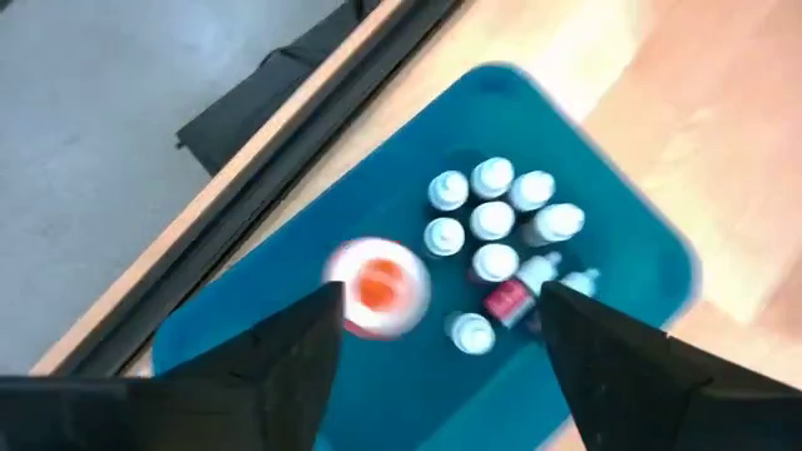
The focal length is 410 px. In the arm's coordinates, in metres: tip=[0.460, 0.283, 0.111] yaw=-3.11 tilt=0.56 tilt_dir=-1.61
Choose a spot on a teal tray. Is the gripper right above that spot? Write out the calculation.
Teal tray: pixel (421, 396)
Going straight down, the gripper lands at: (416, 308)
Gap right in the picture ≈ 0.003 m
Gap up in the picture ≈ -0.044 m
Picture right, in the arm's axes = (cos(yaw), sin(yaw)) = (cos(-3.11), sin(-3.11)) = (-1.000, -0.032)
Picture up, in the arm's axes = (-sin(yaw), cos(yaw)) = (0.032, -1.000)
Move = gap right * picture right + gap up * picture up = 0.003 * (-1.000, -0.032) + (-0.044) * (0.032, -1.000) = (-0.004, 0.044) m
New position = tip + move = (0.460, 0.283) + (-0.004, 0.044) = (0.456, 0.327) m
Distance to move = sqrt((-0.004)^2 + 0.044^2) = 0.044 m
Lined up (within 0.02 m)? 0.044 >= 0.02, so no
